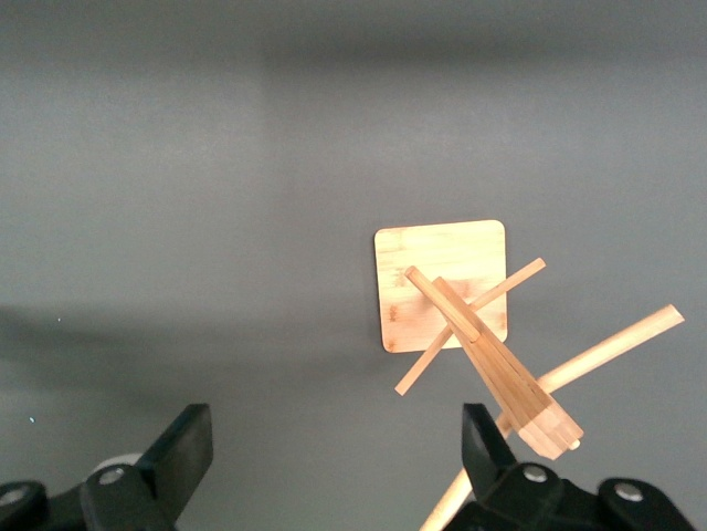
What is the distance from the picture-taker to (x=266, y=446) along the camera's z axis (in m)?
0.589

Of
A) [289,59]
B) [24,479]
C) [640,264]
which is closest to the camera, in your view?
[289,59]

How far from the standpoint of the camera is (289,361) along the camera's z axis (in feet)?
1.867

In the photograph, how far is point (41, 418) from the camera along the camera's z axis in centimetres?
58.4

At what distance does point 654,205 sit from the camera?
0.534 meters

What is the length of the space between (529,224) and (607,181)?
0.108 m

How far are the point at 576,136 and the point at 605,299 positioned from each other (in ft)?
0.697

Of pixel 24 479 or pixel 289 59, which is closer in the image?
pixel 289 59

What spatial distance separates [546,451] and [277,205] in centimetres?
41.2

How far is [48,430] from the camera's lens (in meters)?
0.586

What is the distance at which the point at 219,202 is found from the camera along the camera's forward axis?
535mm

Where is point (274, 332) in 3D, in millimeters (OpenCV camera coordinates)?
(-108, 86, 563)

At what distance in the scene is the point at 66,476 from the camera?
0.597 meters

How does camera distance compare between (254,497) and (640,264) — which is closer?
(640,264)

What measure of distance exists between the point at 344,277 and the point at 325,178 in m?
0.126

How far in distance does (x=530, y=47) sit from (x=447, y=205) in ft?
0.686

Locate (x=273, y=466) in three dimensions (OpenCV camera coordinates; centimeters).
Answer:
(-11.6, 27.8, 59.4)

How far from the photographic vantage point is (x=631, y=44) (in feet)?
1.653

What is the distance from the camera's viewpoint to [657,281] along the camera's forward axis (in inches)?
21.67

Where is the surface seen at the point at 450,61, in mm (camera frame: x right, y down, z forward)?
(112, -246, 508)

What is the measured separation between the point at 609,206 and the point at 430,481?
43.9 cm

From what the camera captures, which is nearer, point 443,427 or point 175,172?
point 175,172

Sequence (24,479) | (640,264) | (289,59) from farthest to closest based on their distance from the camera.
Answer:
(24,479)
(640,264)
(289,59)
